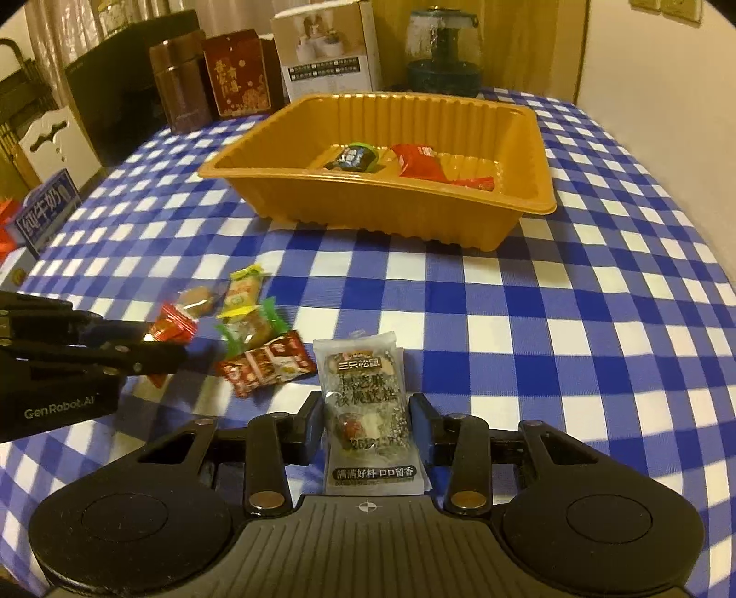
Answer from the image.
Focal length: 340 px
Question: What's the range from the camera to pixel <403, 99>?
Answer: 32 cm.

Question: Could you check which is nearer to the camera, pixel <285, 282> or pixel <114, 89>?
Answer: Pixel <285, 282>.

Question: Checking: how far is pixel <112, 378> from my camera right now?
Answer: 11 cm.

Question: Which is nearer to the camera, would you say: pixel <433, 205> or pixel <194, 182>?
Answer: Pixel <433, 205>.

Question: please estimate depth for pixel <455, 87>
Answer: 43 cm.

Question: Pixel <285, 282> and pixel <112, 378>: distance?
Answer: 15 cm.

